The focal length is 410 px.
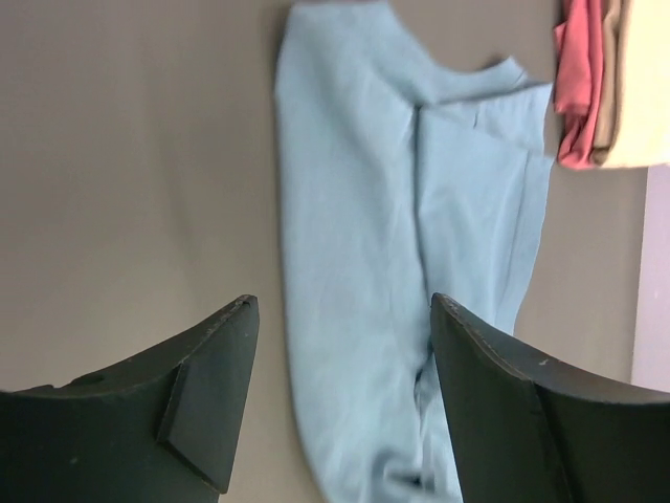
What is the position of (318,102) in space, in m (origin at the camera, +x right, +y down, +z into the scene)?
(-0.012, -0.084, 0.230)

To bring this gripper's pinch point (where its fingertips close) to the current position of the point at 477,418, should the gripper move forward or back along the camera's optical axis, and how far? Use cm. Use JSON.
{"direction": "back", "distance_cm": 5.2}

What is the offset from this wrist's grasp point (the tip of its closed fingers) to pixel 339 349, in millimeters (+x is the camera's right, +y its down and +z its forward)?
(-1, 43, 114)

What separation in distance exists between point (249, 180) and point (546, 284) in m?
0.349

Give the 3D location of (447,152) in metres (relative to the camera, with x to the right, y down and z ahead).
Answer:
(0.077, -0.072, 0.293)

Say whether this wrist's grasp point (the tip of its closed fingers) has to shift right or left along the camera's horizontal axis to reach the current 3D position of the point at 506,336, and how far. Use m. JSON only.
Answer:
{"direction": "right", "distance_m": 0.041}

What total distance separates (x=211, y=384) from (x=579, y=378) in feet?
0.263

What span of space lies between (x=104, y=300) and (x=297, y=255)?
10.0cm

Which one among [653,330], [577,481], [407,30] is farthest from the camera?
[653,330]

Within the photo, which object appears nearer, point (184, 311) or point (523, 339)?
point (184, 311)

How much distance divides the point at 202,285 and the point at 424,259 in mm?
157

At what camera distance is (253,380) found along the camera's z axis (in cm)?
24.1

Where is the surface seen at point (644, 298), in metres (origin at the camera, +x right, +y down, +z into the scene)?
(0.467, 0.070, 0.621)

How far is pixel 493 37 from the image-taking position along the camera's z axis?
0.331 m

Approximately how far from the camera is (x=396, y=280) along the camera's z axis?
28.2cm

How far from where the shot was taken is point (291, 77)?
0.723 feet

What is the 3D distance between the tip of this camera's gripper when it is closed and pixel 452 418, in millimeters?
53

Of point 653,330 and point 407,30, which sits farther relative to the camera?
point 653,330

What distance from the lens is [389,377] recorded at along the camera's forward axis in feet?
0.966

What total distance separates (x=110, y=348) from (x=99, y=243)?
0.051 meters

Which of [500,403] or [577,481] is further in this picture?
[500,403]

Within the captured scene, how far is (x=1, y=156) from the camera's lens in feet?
0.533

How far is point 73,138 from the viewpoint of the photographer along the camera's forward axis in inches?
6.89

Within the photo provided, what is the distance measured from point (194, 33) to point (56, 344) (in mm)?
159

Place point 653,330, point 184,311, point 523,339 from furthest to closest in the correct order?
point 653,330, point 523,339, point 184,311

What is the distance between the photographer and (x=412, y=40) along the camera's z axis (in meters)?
0.275

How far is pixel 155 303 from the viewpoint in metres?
0.204
